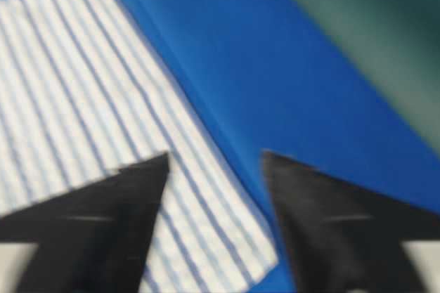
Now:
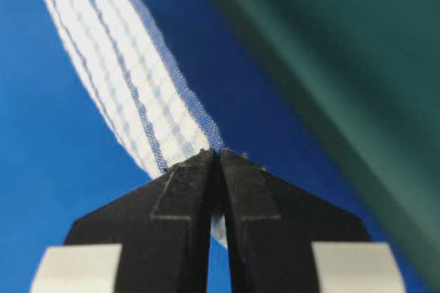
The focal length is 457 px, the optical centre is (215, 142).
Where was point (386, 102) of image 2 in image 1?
out of view
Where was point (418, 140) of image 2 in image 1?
out of view
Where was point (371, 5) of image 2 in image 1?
out of view
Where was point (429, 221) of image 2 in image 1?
out of view
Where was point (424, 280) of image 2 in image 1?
out of view
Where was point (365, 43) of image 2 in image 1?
out of view
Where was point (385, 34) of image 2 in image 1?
out of view
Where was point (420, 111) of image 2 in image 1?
out of view
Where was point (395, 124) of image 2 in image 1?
out of view
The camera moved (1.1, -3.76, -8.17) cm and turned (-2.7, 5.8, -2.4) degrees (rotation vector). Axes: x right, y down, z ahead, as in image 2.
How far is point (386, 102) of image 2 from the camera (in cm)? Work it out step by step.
Match in image 1: out of view, so can't triangulate
Depth ≈ 45.2 cm
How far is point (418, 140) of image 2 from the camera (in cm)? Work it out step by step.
Match in image 1: out of view, so can't triangulate
Depth ≈ 43.1 cm
